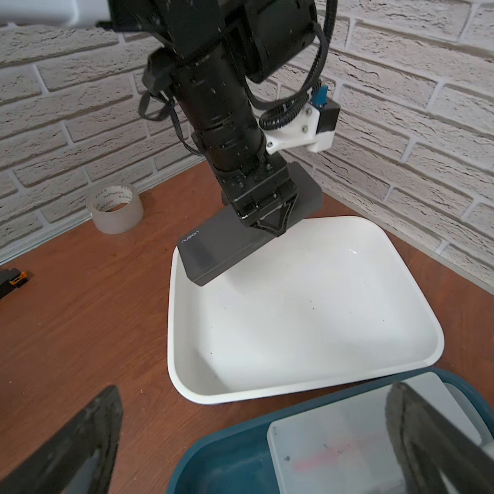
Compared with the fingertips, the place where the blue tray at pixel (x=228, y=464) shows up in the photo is lower.
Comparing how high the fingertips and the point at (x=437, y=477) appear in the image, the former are higher.
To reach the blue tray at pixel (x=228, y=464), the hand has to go left.
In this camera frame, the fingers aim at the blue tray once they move down.
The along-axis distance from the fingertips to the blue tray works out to 116 mm.
